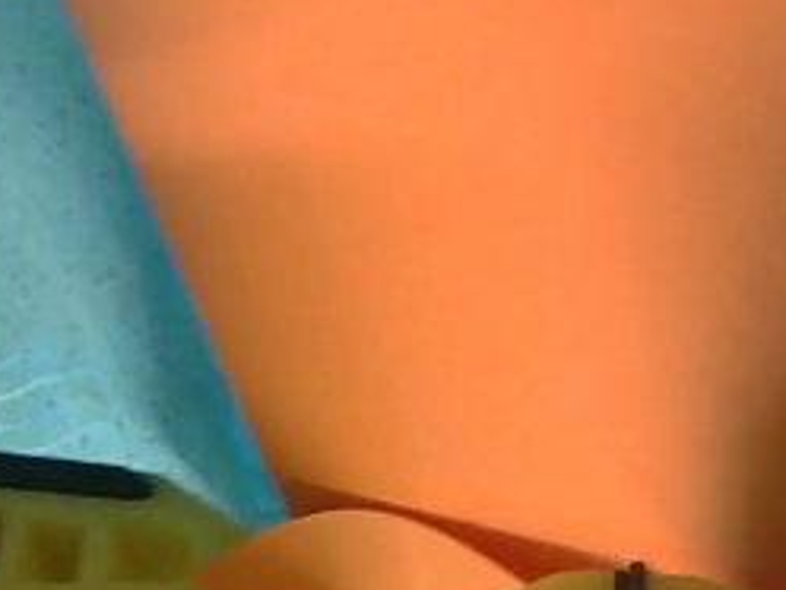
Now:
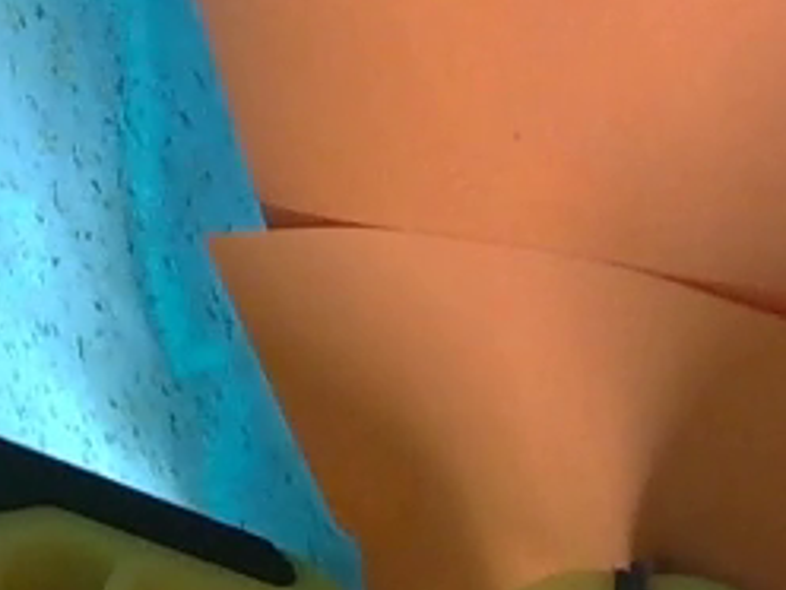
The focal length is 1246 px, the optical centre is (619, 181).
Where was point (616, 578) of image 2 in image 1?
on the gripper
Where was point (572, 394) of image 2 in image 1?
out of view
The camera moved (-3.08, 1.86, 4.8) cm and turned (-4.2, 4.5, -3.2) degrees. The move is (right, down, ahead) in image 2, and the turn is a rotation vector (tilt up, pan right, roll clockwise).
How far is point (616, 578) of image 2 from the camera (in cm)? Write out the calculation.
Same point in image 1: it moves with the camera, so can't triangulate
Depth by eye ≈ 8.7 cm
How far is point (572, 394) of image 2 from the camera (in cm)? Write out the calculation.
Same point in image 1: out of view, so can't triangulate
Depth by eye ≈ 9.3 cm
